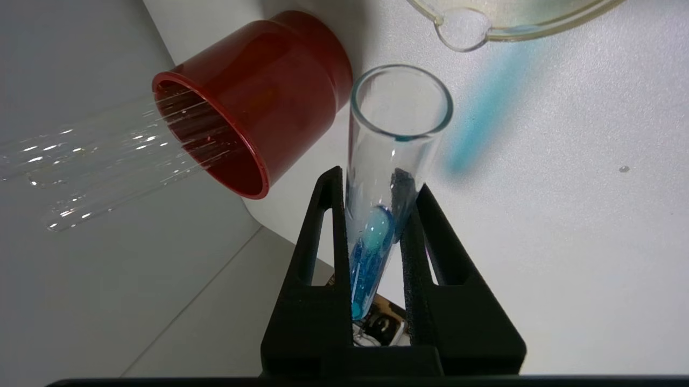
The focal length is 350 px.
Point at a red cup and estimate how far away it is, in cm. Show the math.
Position in the image: (271, 76)
Edge pixels: (226, 37), (304, 152)
Size in pixels = sqrt((304 - 226)^2 + (152 - 37)^2) = 139 px
Real size: about 7.3 cm
Distance = focal length * real size / size in pixels = 350 * 7.3 / 139 = 18.4 cm
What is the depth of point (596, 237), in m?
0.195
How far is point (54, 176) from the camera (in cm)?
31.0
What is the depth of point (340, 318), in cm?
7.4
